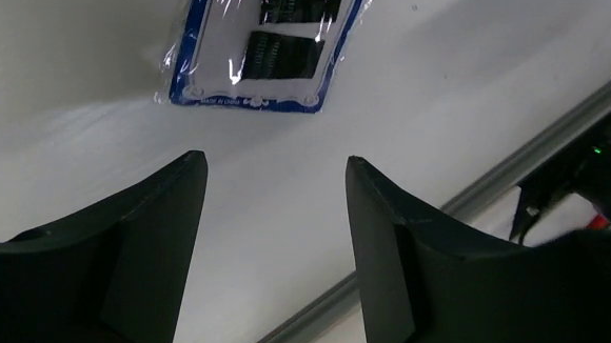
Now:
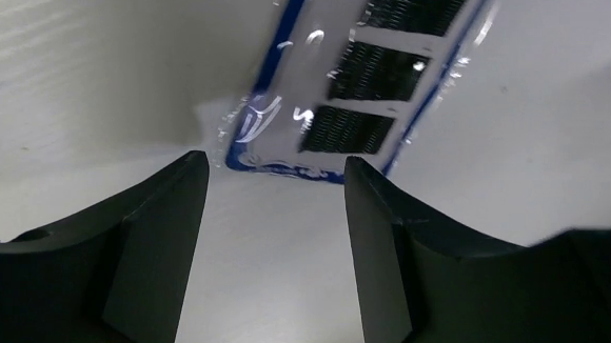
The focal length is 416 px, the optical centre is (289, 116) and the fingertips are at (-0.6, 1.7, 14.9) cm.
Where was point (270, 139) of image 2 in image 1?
[210, 70]
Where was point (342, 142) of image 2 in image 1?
[279, 67]
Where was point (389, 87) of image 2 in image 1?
[314, 9]
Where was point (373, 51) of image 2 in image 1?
out of view
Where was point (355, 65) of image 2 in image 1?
out of view
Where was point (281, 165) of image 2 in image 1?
[224, 96]
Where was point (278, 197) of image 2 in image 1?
[222, 125]
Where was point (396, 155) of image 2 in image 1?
[329, 77]
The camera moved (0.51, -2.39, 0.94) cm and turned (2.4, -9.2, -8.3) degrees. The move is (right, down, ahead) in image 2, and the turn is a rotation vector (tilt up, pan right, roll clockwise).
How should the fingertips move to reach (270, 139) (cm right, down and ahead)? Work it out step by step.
In image 1: (210, 70)
Lens distortion: small
Without the rotation = (210, 70) rotated by (-2.4, 9.2, 8.3) degrees = (284, 82)
Shift in y = 82 - 139 = -57 px
Pixels from centre = 82 - 116 = -34 px
Depth = (focal length · move down - pixels from centre · move ahead) / shift = (416 · (-2.39) - (-34) · 0.94) / (-57) = (-994.24 - (-31.96)) / (-57) = -962.28 / (-57) = 16.9 cm
Right of the camera = (x - centre x) · depth / focal length = (270 - 289) · 16.9 / 416 = -0.8 cm
Down from the camera = (y - centre y) · depth / focal length = (139 - 116) · 16.9 / 416 = 0.9 cm
From the fingertips = (right, down, depth) - fingertips = (-0.8, 0.9, 16.9) - (-0.6, 1.7, 14.9) = (-0.2, -0.8, 2.0) cm
Between the fingers? no
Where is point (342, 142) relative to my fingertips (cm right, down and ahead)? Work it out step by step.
In image 1: (279, 67)
Lens distortion: small
Without the rotation = (279, 67) rotated by (-2.4, 9.2, 8.3) degrees = (352, 88)
Shift in y = 88 - 142 = -54 px
Pixels from centre = 88 - 116 = -28 px
Depth = (focal length · move down - pixels from centre · move ahead) / shift = (416 · (-2.39) - (-28) · 0.94) / (-54) = (-994.24 - (-26.32)) / (-54) = -967.92 / (-54) = 17.9 cm
Right of the camera = (x - centre x) · depth / focal length = (342 - 289) · 17.9 / 416 = 2.3 cm
Down from the camera = (y - centre y) · depth / focal length = (142 - 116) · 17.9 / 416 = 1.1 cm
From the fingertips = (right, down, depth) - fingertips = (2.3, 1.1, 17.9) - (-0.6, 1.7, 14.9) = (2.9, -0.6, 3.0) cm
Between the fingers? no
